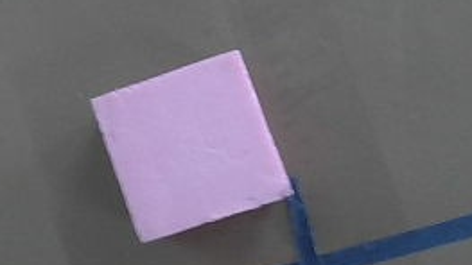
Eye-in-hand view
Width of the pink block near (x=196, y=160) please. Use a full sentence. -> In reality, the pink block near (x=196, y=160) is 6.1 centimeters wide.
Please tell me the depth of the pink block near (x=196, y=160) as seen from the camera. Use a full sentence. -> In this image, the depth of the pink block near (x=196, y=160) is roughly 32.5 centimeters.
